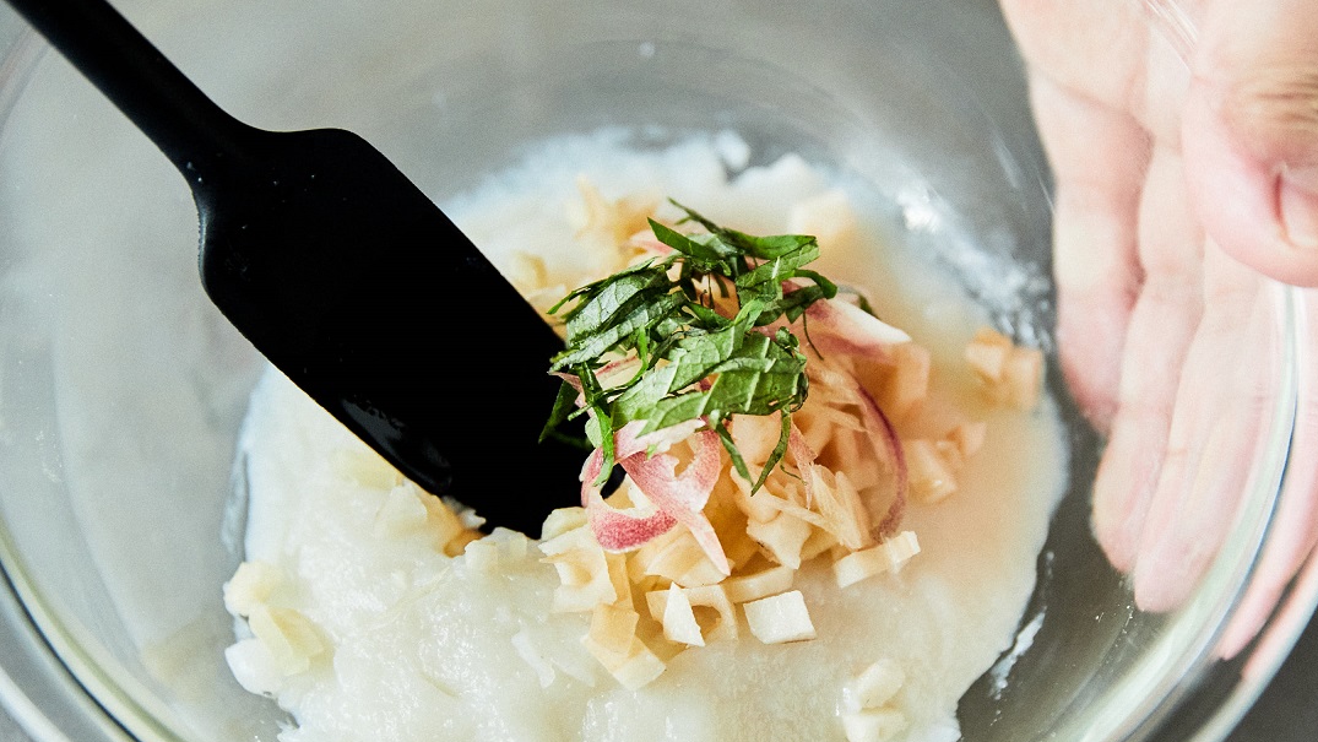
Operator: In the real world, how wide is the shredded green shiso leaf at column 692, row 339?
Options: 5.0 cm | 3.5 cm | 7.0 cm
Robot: 5.0 cm
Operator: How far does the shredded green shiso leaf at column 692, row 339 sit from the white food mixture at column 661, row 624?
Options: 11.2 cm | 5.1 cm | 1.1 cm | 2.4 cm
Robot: 5.1 cm
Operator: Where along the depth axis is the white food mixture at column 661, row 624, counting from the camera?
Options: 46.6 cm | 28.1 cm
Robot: 28.1 cm
